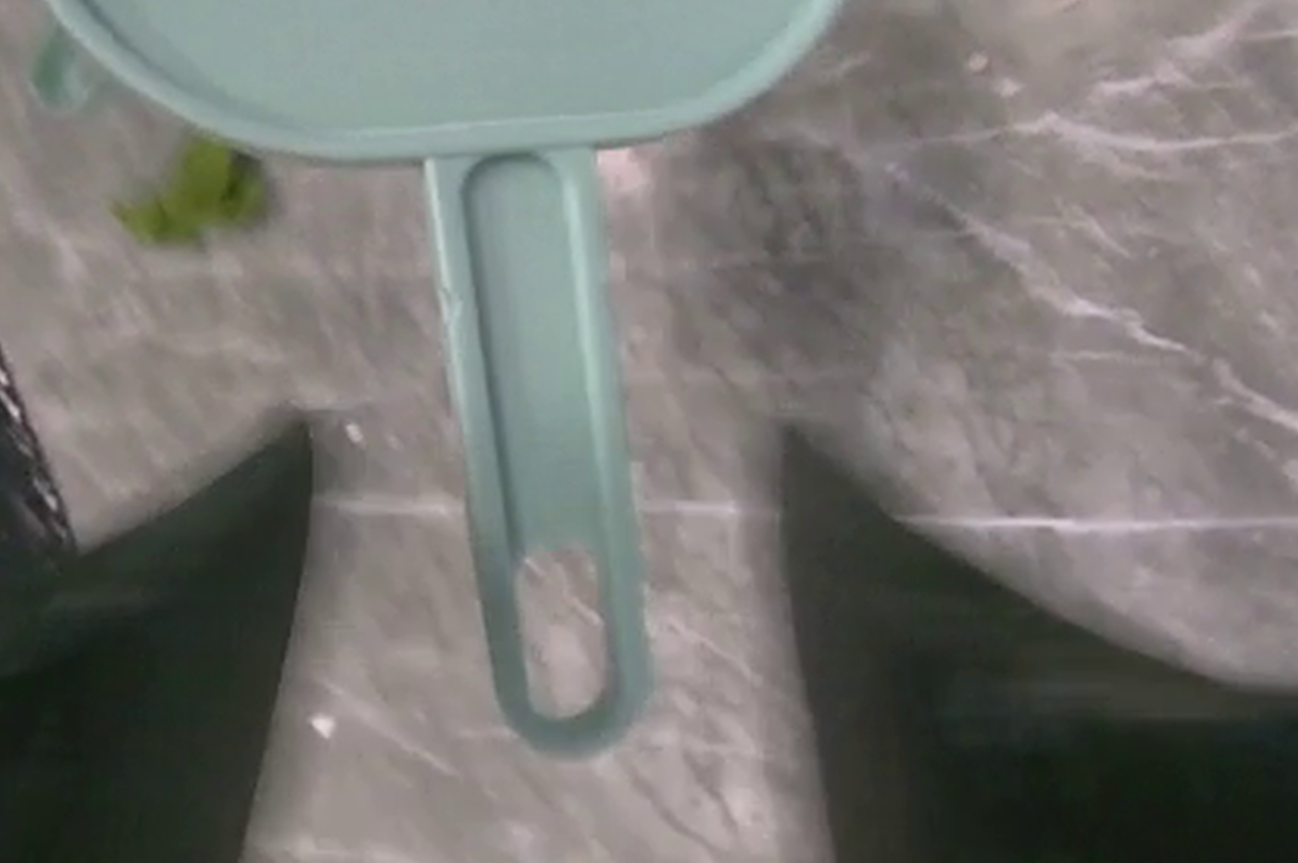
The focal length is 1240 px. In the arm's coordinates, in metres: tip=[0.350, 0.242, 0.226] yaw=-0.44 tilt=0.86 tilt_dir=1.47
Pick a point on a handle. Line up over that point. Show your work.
Handle: pixel (517, 220)
Where the gripper would land: (559, 438)
Offset right in the image ~ -0.006 m
Offset up in the image ~ 0.026 m
Image right, in the arm's axes = (cos(yaw), sin(yaw)) = (cos(-0.44), sin(-0.44)) = (0.905, -0.426)
Image up, in the arm's axes = (-sin(yaw), cos(yaw)) = (0.426, 0.905)
Move = offset right * image right + offset up * image up = -0.006 * (0.905, -0.426) + 0.026 * (0.426, 0.905) = (0.006, 0.026) m
New position = tip + move = (0.350, 0.242) + (0.006, 0.026) = (0.356, 0.268) m
Distance to move = sqrt(0.006**2 + 0.026**2) = 0.027 m
Lined up before moving (within 0.02 m)? 0.027 >= 0.02, so no
